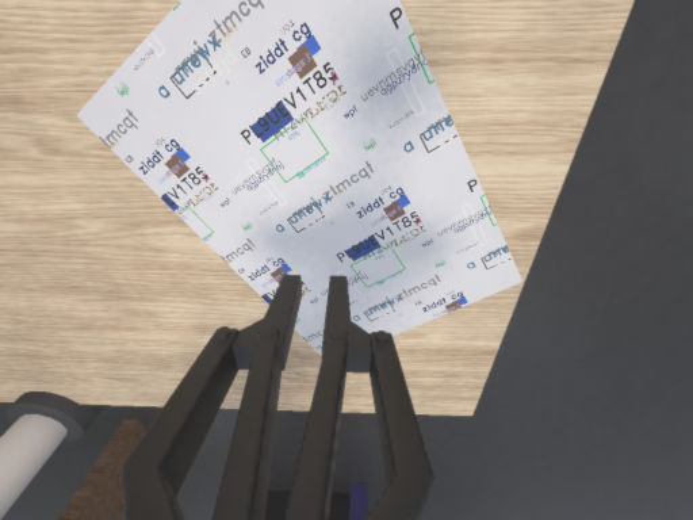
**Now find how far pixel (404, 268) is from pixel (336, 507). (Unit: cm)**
248.3 cm

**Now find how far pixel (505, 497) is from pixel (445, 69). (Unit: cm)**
280.8 cm

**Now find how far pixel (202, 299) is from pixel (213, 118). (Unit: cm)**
16.7 cm

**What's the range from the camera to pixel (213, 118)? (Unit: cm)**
20.5 cm

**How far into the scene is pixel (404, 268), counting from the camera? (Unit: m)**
0.266 m

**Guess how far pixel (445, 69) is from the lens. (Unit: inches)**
7.3 in

